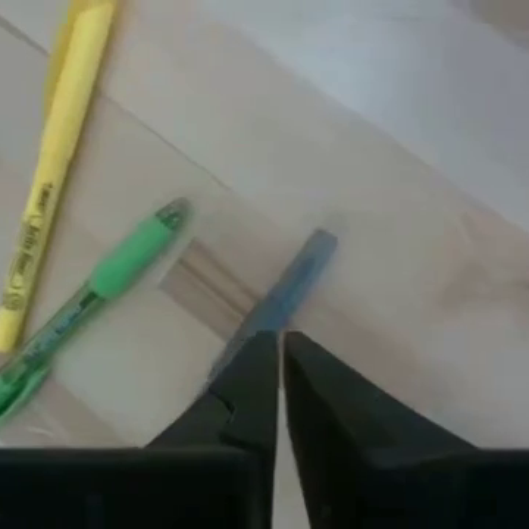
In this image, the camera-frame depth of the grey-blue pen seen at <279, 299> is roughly 6.4 in.
